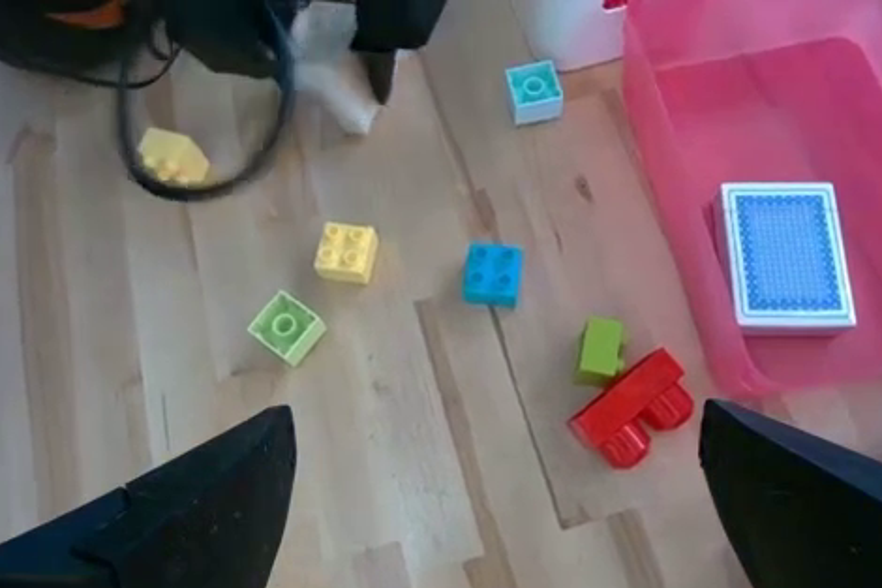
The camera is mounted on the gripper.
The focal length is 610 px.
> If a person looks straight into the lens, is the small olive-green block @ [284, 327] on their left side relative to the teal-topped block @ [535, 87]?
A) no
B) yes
A) no
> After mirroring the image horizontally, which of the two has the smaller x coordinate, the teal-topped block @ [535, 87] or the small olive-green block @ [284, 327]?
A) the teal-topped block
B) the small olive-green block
A) the teal-topped block
